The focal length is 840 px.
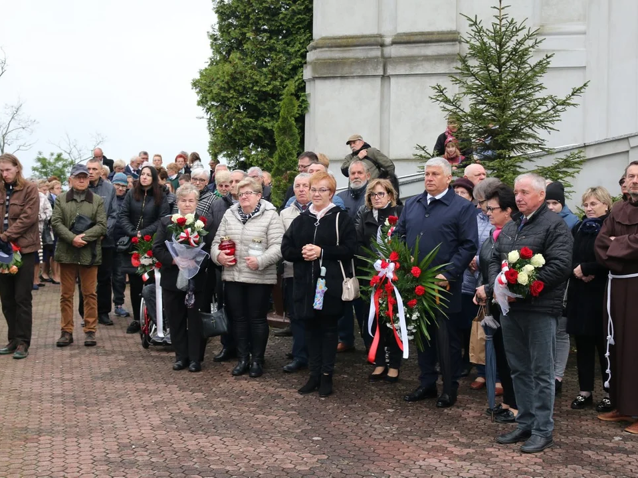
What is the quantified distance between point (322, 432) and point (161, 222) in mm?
3714

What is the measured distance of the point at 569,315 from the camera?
7798mm

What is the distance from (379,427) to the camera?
7184 millimetres

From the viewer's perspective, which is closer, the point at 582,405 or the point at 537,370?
the point at 537,370

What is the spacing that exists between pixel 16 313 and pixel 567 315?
668 centimetres

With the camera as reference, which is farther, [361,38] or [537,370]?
[361,38]

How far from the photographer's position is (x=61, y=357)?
10.4 m

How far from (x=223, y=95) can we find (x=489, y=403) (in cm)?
1595

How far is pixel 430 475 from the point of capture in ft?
19.3

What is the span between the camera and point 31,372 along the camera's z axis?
377 inches

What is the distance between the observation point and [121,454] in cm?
645

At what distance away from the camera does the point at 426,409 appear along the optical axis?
25.5 ft

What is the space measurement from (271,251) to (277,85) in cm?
1333

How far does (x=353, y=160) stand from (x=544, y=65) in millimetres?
2880

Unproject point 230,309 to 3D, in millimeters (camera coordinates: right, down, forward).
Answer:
(-979, 787, 9321)

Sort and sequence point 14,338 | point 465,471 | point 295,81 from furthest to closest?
point 295,81 > point 14,338 > point 465,471

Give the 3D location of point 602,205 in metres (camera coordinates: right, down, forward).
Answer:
(2.65, -0.31, 7.77)

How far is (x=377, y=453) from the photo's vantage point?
6.44 m

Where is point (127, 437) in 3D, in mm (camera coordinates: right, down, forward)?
(-1582, 1637, 6927)

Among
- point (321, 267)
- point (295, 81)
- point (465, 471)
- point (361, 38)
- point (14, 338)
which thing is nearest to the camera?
point (465, 471)

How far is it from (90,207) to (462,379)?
5.36 metres

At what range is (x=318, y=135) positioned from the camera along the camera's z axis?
17690mm
